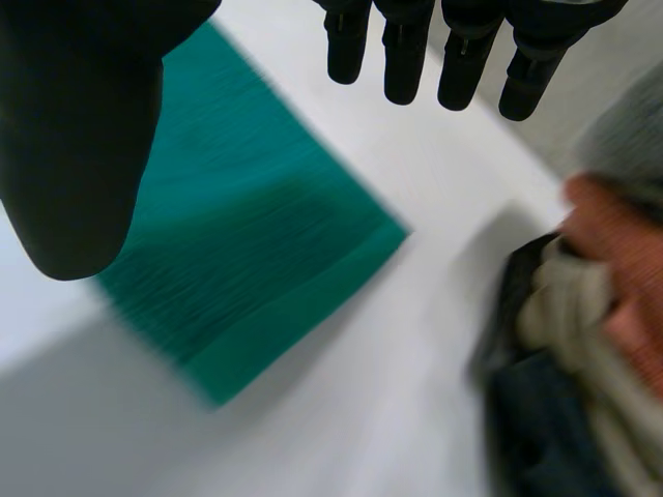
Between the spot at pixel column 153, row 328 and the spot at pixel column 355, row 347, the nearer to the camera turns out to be the spot at pixel column 153, row 328.
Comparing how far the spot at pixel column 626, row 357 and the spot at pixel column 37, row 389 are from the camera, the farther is the spot at pixel column 626, row 357.
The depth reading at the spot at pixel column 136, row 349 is 16.3 cm.
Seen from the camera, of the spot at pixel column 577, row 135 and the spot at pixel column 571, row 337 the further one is the spot at pixel column 577, row 135.
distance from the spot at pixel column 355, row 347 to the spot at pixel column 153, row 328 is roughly 10.5 cm
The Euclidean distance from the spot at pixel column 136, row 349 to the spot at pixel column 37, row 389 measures 3.4 cm.
